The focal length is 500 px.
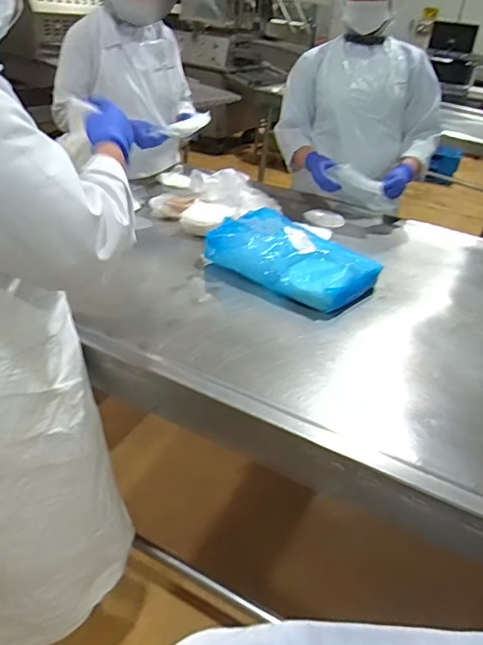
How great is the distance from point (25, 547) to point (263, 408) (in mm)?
479

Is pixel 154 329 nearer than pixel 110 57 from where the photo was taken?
Yes

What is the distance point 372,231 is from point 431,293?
406mm

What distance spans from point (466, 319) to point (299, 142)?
84.5cm

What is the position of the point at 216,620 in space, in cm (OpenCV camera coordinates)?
(-6.2, 74.6, 132.8)

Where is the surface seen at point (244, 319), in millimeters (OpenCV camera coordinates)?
(5, -7, 1030)

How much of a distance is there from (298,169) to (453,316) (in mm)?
750

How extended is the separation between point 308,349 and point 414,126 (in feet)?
3.220

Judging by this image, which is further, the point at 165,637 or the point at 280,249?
the point at 165,637

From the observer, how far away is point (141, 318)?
1.004 meters

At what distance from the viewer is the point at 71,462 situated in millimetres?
878

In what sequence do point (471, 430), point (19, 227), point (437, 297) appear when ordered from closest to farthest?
point (19, 227)
point (471, 430)
point (437, 297)

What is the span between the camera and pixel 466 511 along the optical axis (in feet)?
2.317

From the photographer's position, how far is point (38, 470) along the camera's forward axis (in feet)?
2.731

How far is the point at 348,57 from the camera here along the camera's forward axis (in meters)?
1.564

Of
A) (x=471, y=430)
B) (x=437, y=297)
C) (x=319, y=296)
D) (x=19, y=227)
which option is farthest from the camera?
(x=437, y=297)

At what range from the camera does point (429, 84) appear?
4.924 feet

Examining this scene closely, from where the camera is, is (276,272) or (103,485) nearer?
(103,485)

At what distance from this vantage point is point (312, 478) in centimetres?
81.6

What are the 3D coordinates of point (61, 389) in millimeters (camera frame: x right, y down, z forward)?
(-294, 108, 836)

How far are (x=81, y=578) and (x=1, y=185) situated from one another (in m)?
0.801

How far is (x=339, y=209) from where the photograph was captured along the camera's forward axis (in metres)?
1.644

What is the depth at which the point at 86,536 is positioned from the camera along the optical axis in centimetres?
98.2
